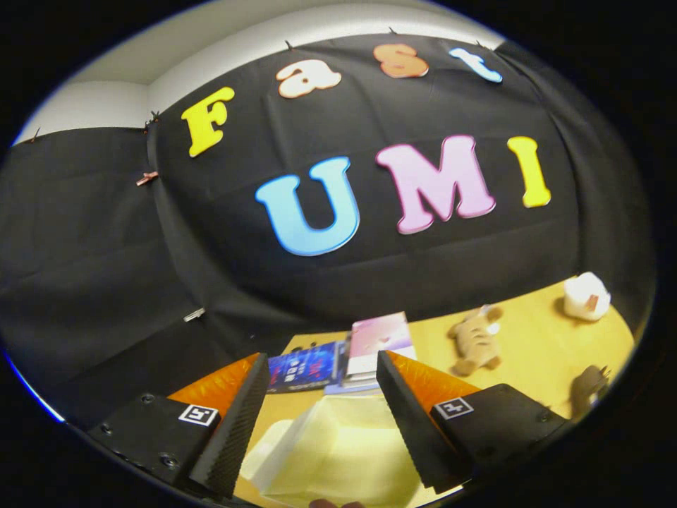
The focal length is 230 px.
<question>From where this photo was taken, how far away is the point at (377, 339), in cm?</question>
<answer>about 55.1 centimetres</answer>
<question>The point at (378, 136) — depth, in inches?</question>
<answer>about 25.5 inches</answer>
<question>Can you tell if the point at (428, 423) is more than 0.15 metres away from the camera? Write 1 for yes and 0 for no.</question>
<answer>0</answer>
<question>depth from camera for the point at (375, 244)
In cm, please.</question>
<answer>about 73.7 centimetres</answer>
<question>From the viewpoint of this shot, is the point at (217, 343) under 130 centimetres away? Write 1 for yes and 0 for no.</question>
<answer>1</answer>
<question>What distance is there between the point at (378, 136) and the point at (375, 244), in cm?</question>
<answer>about 40.7 centimetres</answer>
